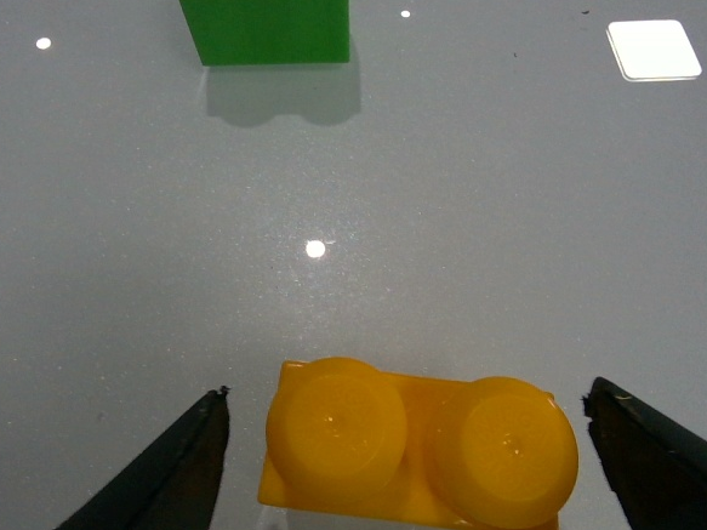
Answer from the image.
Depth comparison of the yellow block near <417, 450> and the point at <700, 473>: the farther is the yellow block near <417, 450>.
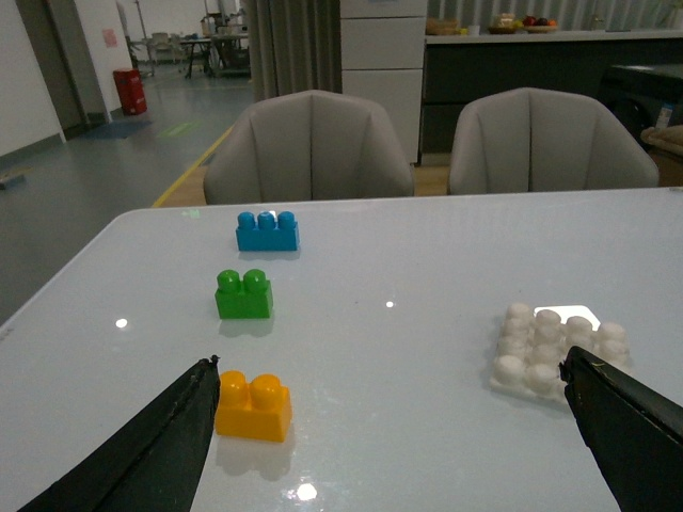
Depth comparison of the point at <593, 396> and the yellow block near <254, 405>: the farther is the yellow block near <254, 405>.
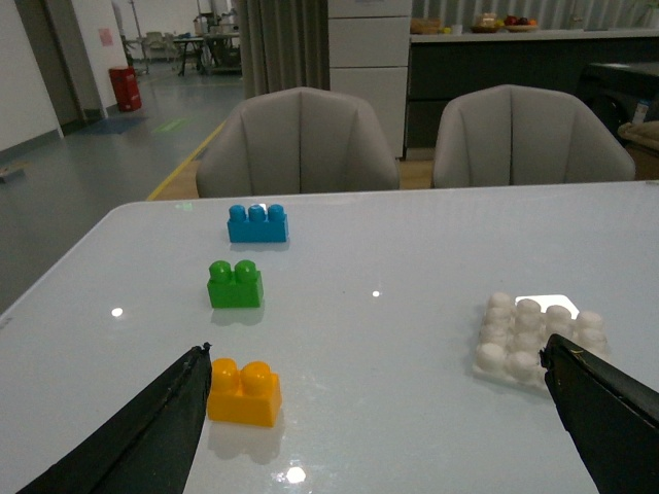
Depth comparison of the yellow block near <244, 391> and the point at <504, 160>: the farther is the point at <504, 160>.
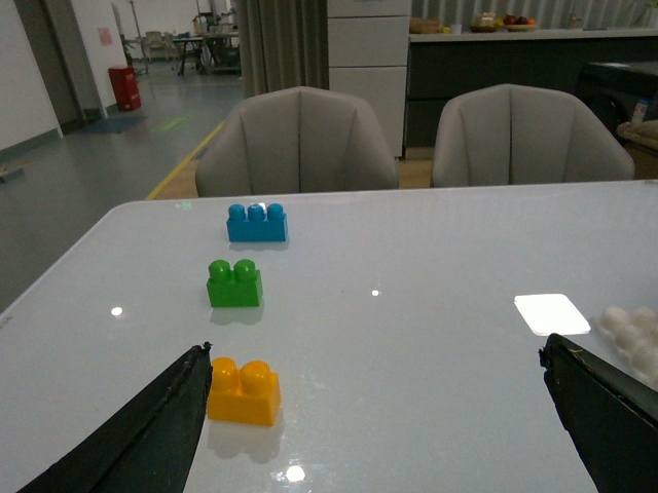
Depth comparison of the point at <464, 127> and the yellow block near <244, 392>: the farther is the point at <464, 127>.
